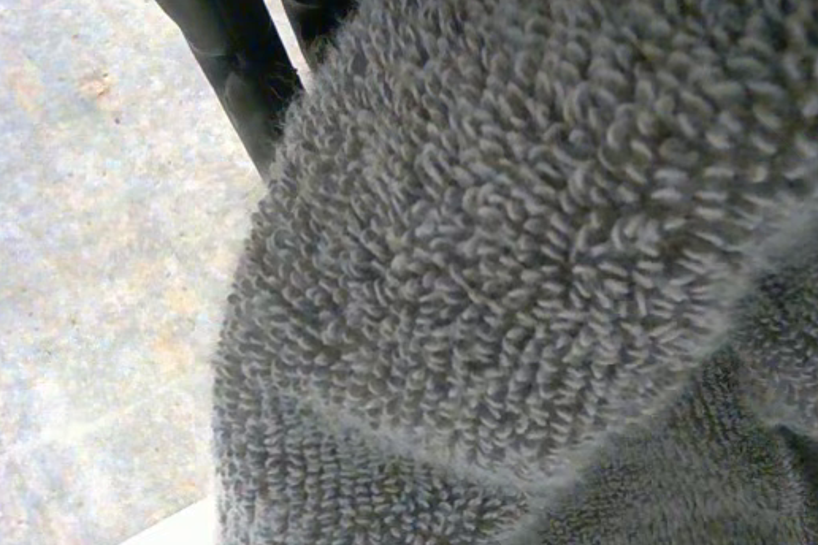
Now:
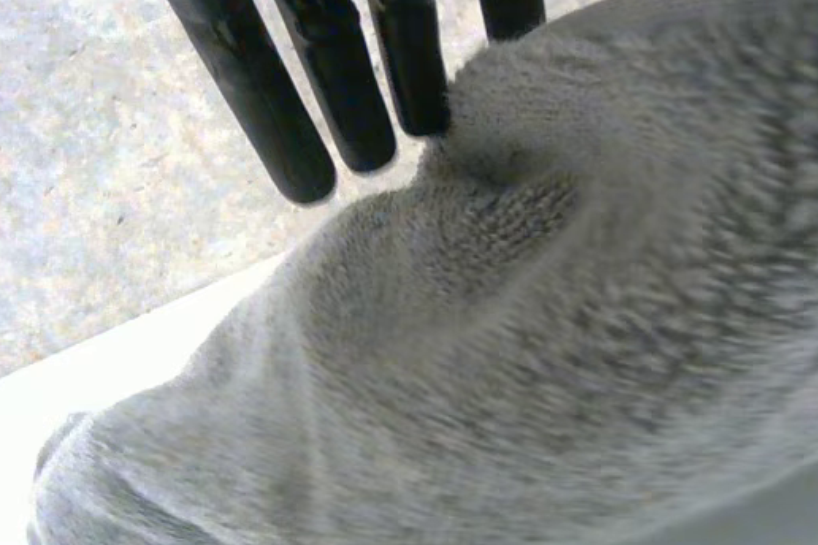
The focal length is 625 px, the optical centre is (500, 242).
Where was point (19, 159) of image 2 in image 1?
[201, 298]
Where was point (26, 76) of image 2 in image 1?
[207, 221]
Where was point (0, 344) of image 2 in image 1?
[183, 475]
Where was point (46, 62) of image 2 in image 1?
[224, 206]
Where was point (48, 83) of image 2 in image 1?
[225, 225]
